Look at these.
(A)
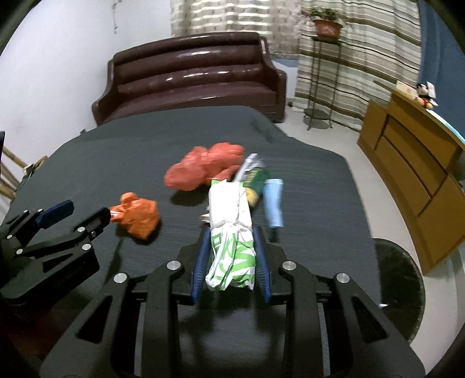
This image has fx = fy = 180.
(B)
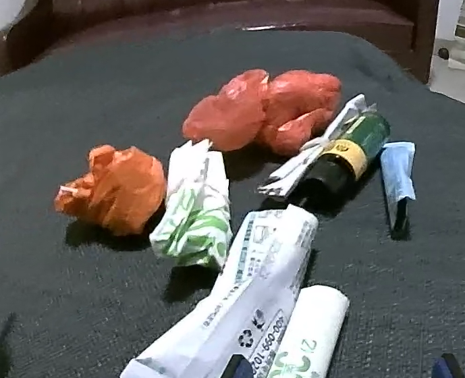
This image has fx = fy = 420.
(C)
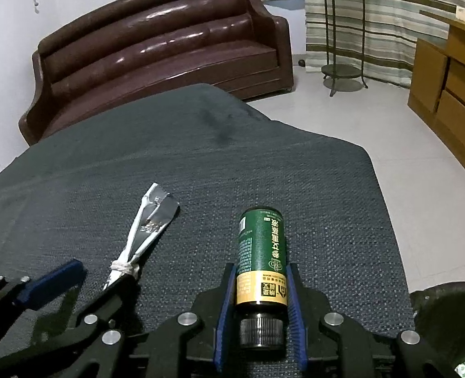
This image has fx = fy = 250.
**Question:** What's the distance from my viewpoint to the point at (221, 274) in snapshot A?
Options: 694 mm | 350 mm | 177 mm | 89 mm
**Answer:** 89 mm

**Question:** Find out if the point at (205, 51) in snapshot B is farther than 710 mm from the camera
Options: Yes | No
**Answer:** No

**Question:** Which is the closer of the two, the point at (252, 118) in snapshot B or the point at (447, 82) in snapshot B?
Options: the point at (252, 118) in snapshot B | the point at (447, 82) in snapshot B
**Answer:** the point at (252, 118) in snapshot B

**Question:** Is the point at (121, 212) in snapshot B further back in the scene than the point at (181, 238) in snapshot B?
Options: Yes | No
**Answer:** Yes

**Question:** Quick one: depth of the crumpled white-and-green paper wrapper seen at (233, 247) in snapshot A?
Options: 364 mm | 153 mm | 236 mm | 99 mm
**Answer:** 99 mm

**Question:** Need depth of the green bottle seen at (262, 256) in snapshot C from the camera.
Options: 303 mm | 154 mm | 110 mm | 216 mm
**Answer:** 110 mm

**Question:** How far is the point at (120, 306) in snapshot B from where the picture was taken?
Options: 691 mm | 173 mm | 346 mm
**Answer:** 173 mm

